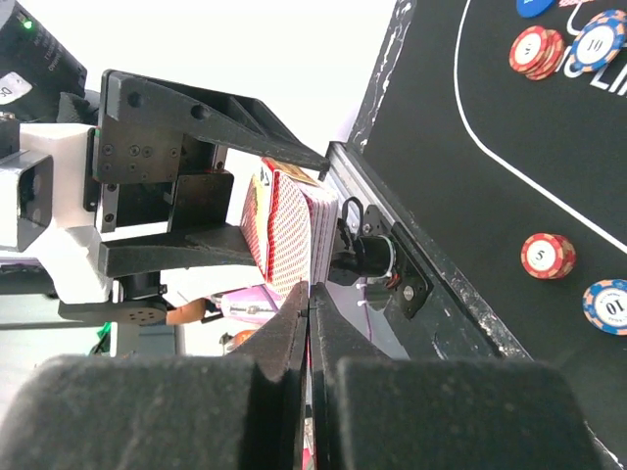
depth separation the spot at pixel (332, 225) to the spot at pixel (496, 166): 234 mm.
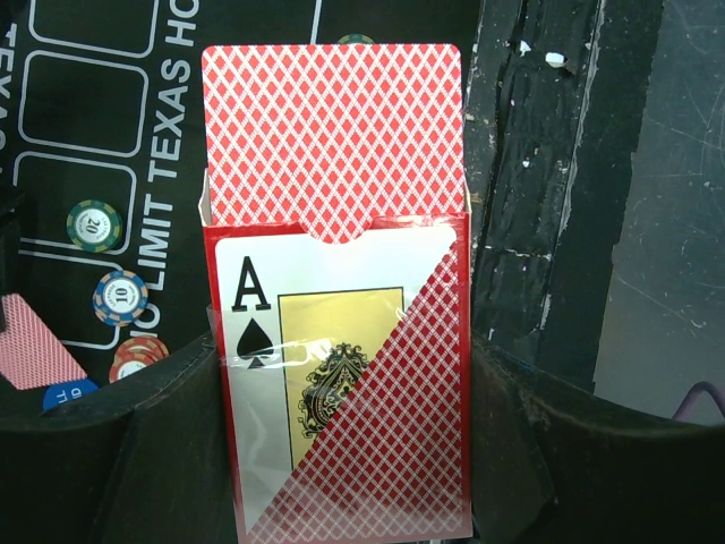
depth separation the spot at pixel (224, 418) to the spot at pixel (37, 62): 232 mm.
